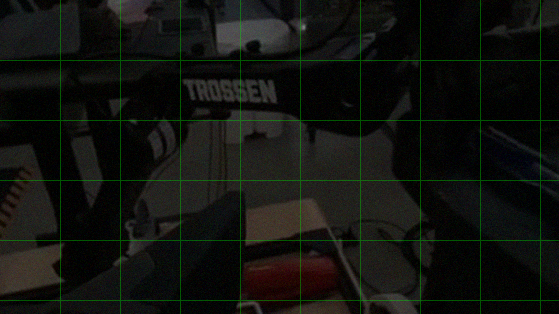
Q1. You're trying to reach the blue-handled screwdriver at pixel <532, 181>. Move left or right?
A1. right

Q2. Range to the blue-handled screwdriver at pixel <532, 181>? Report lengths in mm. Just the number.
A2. 325

